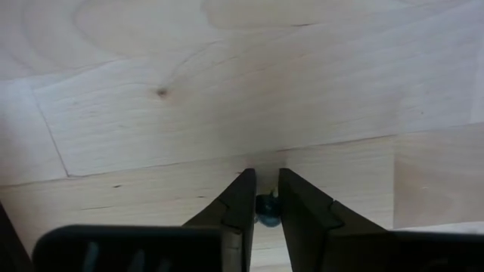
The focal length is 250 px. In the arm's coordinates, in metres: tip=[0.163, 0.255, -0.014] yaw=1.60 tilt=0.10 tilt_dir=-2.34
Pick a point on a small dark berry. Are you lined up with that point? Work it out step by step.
Small dark berry: pixel (266, 209)
Where the gripper would land: (266, 181)
Gap right in the image ≈ 0.000 m
Gap up in the image ≈ -0.007 m
Image right, in the arm's axes = (cos(yaw), sin(yaw)) = (cos(1.60), sin(1.60)) = (-0.029, 1.000)
Image up, in the arm's axes = (-sin(yaw), cos(yaw)) = (-1.000, -0.029)
Move = gap right × image right + gap up × image up = 0.000 × (-0.029, 1.000) + (-0.007) × (-1.000, -0.029) = (0.007, 0.000) m
New position = tip + move = (0.163, 0.255) + (0.007, 0.000) = (0.170, 0.255) m
Distance to move = √(0.007² + 0.000²) = 0.007 m
Lined up (within 0.02 m)? 0.007 < 0.02, so yes
